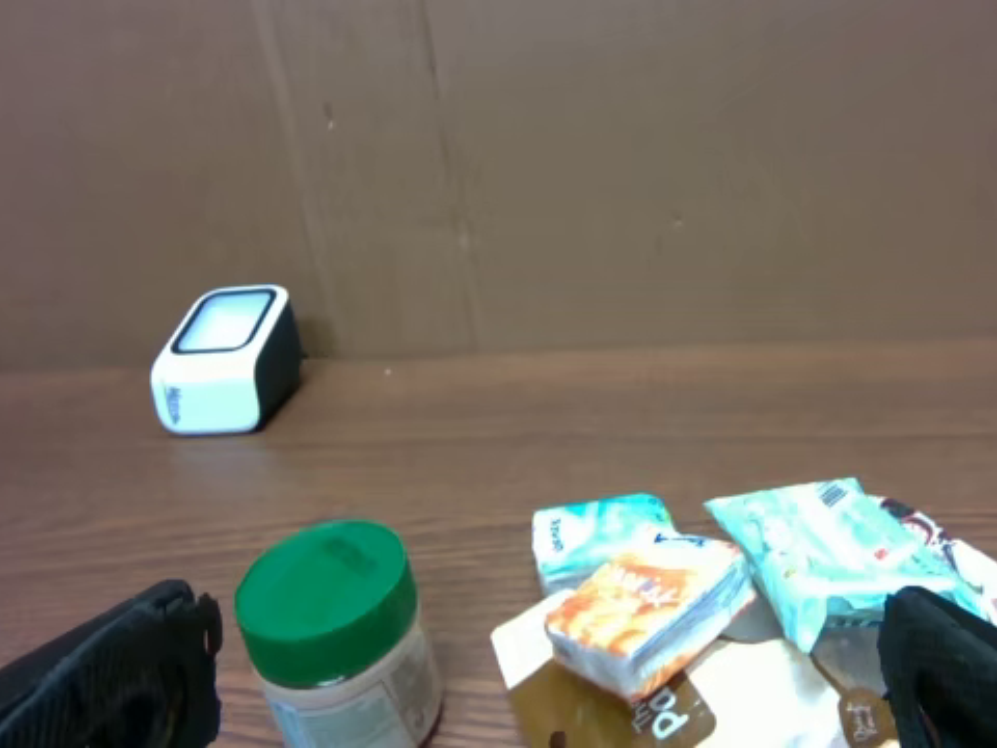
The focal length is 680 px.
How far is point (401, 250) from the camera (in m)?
0.627
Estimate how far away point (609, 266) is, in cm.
60.9
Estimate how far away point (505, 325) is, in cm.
64.8
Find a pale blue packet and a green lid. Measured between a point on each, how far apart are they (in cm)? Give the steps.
Pale blue packet: pixel (586, 530), depth ≈ 35.3 cm
Green lid: pixel (327, 591), depth ≈ 25.1 cm
Gap in the image plane ≈ 10.1 cm
Depth gap = 35.3 - 25.1 = 10.2 cm
Distance = sqrt(gap in the image plane^2 + depth gap^2) = sqrt(10.1^2 + 10.2^2) = 14.4 cm
